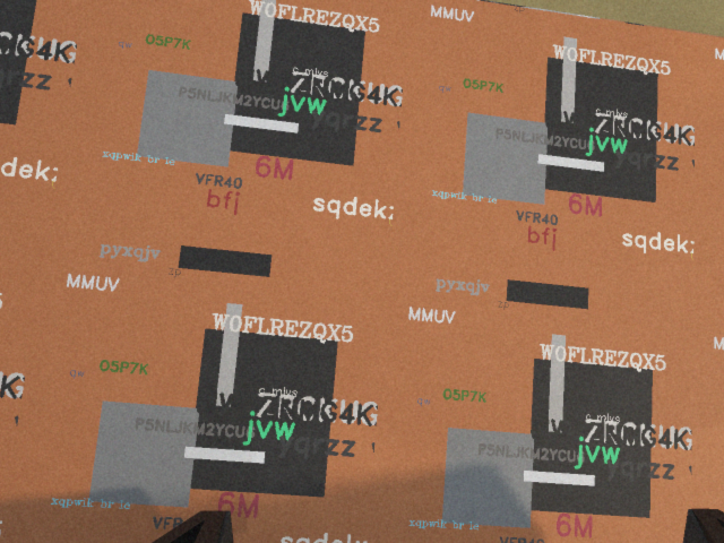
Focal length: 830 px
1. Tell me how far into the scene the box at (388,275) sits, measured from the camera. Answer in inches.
Somewhere near 7.1 in.
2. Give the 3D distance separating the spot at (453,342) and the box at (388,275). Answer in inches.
The distance is about 0.8 in.
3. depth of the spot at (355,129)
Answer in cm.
That's 18.5 cm.
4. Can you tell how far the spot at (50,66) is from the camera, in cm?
Approximately 18.0 cm.
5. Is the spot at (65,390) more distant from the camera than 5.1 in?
yep
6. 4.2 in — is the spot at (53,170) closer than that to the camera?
nope
